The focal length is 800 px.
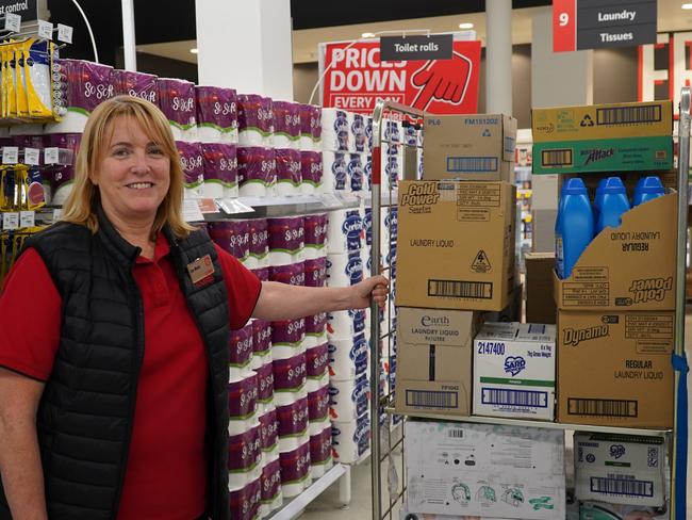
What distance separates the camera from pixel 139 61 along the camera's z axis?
13.3m

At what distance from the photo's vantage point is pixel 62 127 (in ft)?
7.79

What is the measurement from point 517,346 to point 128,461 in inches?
43.2

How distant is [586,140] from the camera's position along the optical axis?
2340mm

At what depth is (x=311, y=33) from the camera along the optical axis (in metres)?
11.8

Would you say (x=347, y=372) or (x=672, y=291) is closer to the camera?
(x=672, y=291)

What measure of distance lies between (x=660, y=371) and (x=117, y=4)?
431 inches

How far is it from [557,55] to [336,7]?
3.09 m

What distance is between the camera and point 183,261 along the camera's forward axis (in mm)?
1938

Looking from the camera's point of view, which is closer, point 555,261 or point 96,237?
point 96,237

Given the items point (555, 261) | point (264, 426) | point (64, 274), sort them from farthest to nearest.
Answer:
1. point (264, 426)
2. point (555, 261)
3. point (64, 274)

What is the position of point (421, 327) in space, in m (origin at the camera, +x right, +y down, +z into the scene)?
(0.21, 0.19, 2.28)

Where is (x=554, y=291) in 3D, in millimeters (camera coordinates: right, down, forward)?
(651, 98, 2496)

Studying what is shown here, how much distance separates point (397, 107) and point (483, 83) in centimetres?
1079

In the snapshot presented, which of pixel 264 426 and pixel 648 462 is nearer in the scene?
pixel 648 462

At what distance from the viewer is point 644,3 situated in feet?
17.5

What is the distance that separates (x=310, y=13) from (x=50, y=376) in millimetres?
10218

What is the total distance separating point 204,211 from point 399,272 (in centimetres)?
80

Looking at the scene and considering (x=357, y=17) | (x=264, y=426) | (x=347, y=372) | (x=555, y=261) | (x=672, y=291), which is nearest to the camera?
(x=672, y=291)

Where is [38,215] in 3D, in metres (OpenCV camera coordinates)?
(-0.92, -0.13, 2.39)

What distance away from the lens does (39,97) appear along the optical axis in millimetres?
2293

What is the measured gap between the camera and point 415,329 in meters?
2.28

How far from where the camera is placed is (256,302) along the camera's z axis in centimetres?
224
